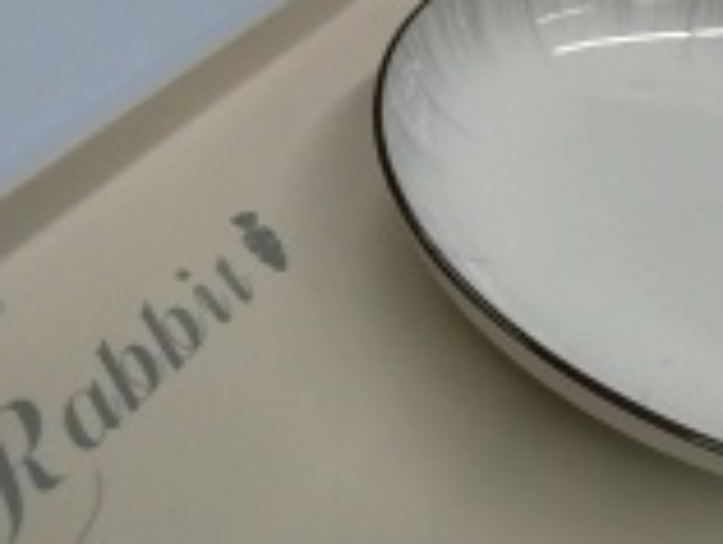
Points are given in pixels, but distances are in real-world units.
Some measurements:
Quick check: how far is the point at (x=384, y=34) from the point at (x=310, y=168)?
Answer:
Approx. 6.7 centimeters
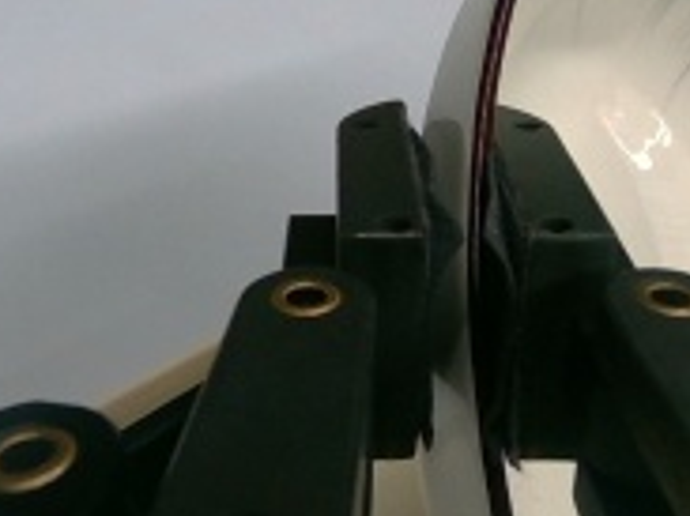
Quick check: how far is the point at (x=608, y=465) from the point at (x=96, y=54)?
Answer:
Approx. 23.6 centimeters
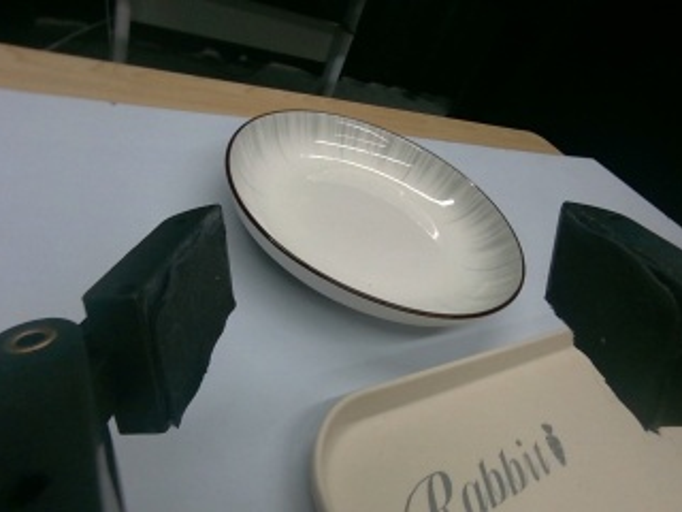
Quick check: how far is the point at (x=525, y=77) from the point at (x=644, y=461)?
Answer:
Approx. 126.9 centimeters
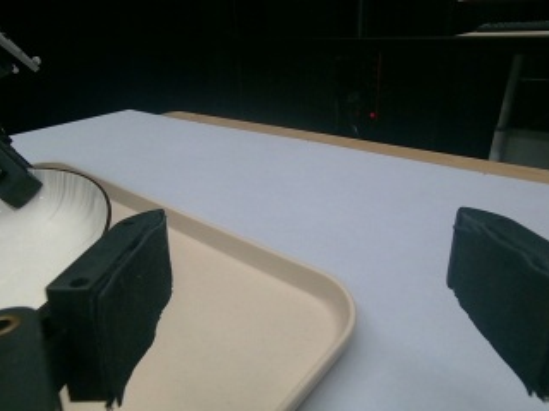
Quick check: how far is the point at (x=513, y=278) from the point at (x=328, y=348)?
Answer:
Approx. 9.5 centimeters
